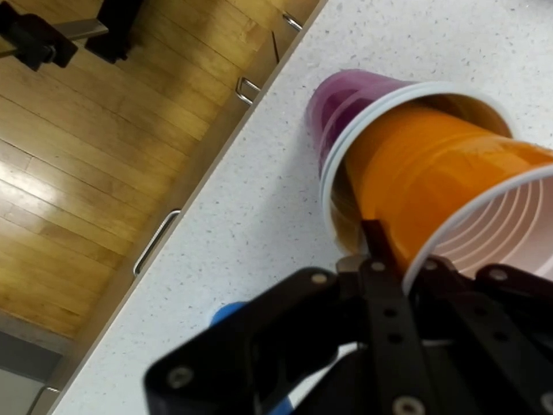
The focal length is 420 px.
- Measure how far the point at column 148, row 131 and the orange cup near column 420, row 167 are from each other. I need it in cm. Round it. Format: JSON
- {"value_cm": 116}
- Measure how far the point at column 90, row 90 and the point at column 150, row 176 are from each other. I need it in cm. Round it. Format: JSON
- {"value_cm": 28}
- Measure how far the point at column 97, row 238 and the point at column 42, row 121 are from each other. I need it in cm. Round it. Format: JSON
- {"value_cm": 39}
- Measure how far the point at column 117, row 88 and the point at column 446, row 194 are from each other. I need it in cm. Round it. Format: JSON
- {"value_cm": 118}
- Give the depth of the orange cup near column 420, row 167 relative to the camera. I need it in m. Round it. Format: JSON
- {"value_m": 0.14}
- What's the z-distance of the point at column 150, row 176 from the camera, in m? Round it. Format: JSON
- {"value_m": 1.28}
